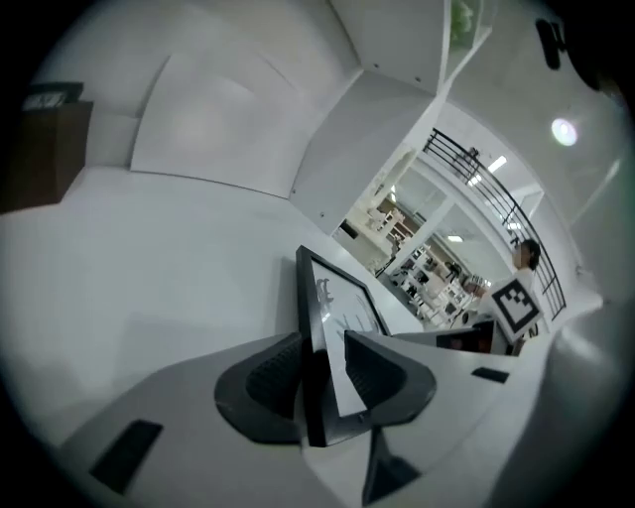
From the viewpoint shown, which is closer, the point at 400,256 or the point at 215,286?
the point at 215,286

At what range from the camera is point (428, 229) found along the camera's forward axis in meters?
2.90

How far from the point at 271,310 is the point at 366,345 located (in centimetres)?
9.3

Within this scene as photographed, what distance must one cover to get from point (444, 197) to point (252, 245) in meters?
4.14

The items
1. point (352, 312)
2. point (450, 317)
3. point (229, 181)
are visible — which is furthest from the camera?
point (450, 317)

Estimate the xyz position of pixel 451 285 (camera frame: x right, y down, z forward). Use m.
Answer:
(3.125, 0.667, 2.831)

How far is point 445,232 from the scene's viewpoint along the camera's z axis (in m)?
3.54

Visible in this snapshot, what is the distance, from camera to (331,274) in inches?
8.59

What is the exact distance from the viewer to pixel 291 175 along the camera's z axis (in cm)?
42.0

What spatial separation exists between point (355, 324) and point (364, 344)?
0.09 m

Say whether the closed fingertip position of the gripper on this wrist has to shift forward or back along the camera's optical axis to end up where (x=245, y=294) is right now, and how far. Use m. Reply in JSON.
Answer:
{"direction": "forward", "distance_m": 0.021}

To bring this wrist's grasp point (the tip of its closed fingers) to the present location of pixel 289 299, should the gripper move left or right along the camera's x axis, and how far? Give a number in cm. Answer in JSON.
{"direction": "left", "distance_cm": 4.1}

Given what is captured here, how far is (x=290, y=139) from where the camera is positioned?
1.108ft

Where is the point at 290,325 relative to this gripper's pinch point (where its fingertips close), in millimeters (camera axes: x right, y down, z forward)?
(-36, 13, 25)

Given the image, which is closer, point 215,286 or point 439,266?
point 215,286

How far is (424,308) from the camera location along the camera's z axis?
2988 millimetres

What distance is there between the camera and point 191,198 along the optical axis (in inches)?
6.84

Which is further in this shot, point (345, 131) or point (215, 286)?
point (345, 131)

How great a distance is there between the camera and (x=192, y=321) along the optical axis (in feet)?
0.28

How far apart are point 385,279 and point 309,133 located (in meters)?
3.21

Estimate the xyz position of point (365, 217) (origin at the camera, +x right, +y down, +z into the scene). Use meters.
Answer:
(0.350, -0.299, 1.089)

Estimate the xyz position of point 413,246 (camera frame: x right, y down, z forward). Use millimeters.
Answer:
(2127, -239, 3076)

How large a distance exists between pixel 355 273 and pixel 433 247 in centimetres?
469.0

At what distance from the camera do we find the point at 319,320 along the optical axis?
13.5cm

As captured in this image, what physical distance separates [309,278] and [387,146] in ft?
1.26

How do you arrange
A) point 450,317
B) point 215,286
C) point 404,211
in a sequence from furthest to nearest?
point 404,211, point 450,317, point 215,286

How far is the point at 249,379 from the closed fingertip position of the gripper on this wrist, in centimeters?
7.0
